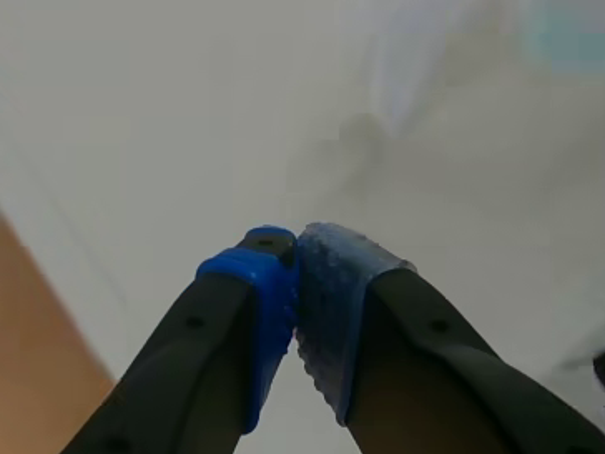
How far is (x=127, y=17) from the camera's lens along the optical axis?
0.288 m

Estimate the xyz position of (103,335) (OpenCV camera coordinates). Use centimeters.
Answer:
(-7.7, 4.2, 24.6)

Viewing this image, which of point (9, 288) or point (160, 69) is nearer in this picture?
point (160, 69)

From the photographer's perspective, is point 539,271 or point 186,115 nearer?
point 539,271

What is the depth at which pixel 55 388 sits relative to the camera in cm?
47.1

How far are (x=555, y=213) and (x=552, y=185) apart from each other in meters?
0.011

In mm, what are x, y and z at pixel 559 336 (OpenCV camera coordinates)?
(86, 37, 229)

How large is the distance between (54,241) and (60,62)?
0.084 meters

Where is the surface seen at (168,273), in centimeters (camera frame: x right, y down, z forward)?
(-5.2, 1.8, 25.0)

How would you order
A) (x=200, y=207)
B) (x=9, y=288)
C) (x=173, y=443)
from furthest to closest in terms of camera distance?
1. (x=9, y=288)
2. (x=200, y=207)
3. (x=173, y=443)

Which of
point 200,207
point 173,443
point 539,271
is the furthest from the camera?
point 200,207

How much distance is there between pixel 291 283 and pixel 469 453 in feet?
0.165

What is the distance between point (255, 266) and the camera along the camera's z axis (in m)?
0.108

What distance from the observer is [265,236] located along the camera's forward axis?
0.123 metres

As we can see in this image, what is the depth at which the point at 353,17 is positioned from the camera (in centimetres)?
27.7

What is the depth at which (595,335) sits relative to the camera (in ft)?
0.757

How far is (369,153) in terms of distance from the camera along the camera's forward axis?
258mm

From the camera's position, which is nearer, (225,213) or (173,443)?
(173,443)

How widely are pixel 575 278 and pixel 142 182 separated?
16.6 cm

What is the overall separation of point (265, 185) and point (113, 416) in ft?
0.625

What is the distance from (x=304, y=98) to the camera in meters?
0.267

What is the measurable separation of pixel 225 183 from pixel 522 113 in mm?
117

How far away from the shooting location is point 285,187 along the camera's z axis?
0.843ft
